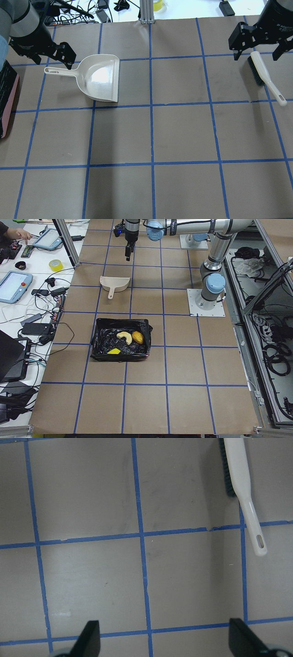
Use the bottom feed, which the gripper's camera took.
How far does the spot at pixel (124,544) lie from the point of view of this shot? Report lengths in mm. I'd say 501 mm.
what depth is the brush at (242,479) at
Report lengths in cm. Around 44.1 cm.
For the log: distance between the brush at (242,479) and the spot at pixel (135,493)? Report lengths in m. Roughly 0.233 m.
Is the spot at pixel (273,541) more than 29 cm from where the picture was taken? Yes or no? yes
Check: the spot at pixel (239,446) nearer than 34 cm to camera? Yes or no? no
